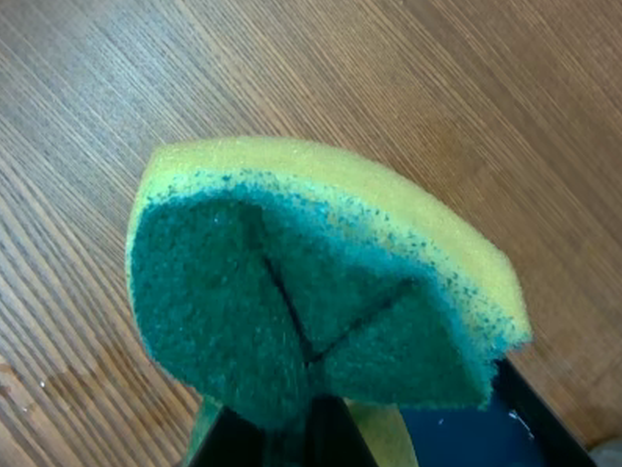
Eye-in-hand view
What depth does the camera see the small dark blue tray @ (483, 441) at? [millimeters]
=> 324 millimeters
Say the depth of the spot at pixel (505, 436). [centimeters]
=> 32.7 centimeters
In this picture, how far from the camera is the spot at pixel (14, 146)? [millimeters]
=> 271 millimeters
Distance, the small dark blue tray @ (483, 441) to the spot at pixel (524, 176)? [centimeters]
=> 17.1 centimeters
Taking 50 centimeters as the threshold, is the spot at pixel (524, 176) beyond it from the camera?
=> no
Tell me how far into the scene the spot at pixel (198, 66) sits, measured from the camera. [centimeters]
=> 29.4 centimeters
